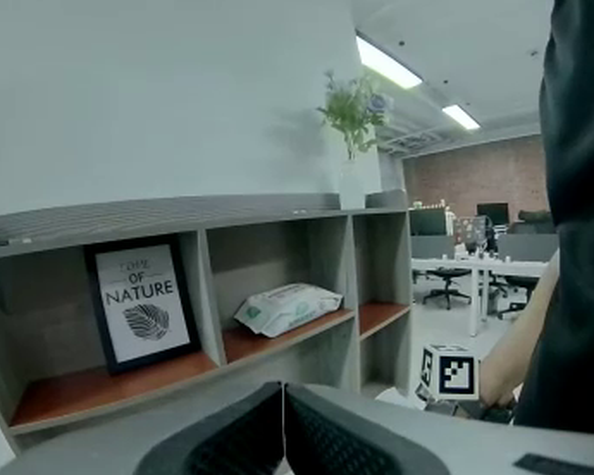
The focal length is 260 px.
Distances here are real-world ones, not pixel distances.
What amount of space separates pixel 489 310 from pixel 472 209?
2358 mm

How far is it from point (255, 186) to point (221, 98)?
198 millimetres

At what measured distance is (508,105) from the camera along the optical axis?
330.0cm

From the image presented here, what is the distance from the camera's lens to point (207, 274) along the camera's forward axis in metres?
0.345

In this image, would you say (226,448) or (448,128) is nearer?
(226,448)

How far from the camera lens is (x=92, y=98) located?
341 millimetres

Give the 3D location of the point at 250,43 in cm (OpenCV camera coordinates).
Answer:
(-10.5, -46.3, 54.3)

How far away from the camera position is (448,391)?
283 mm

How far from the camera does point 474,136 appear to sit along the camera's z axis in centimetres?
422.5

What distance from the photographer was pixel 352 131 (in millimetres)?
578

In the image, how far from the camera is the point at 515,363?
10.95 inches

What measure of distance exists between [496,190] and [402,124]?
2104mm

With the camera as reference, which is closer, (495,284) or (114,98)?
(114,98)

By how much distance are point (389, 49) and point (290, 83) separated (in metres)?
2.364

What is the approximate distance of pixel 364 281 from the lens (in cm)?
78.3

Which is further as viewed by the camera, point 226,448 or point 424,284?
point 424,284

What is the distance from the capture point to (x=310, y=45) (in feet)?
2.201

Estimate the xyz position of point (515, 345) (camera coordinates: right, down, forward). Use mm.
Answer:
(310, 145, 290)

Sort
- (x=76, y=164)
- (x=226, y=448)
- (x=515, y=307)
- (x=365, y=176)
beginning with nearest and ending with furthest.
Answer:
(x=226, y=448) < (x=76, y=164) < (x=365, y=176) < (x=515, y=307)

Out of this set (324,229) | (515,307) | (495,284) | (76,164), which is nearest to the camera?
(76,164)

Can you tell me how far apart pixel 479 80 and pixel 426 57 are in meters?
1.019

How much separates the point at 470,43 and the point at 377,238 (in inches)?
107.07

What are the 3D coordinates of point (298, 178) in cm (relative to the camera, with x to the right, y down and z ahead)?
(0.4, -14.2, 61.8)
